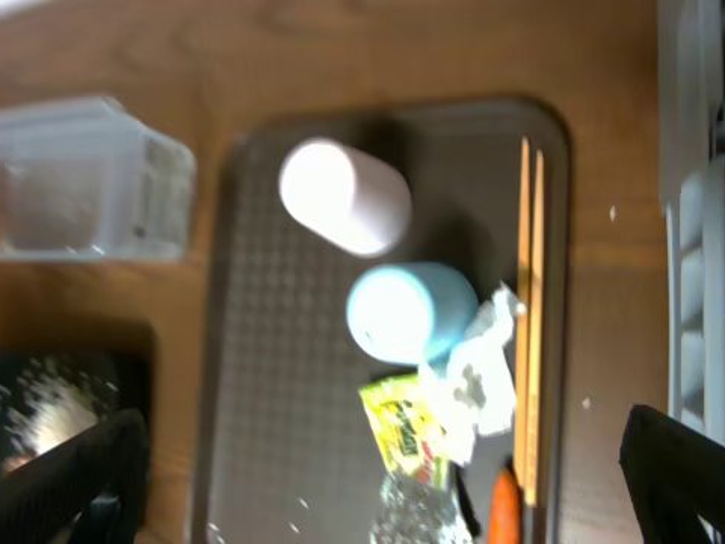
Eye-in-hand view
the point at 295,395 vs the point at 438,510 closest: The point at 438,510
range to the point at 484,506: 336 millimetres
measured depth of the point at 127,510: 90 millimetres
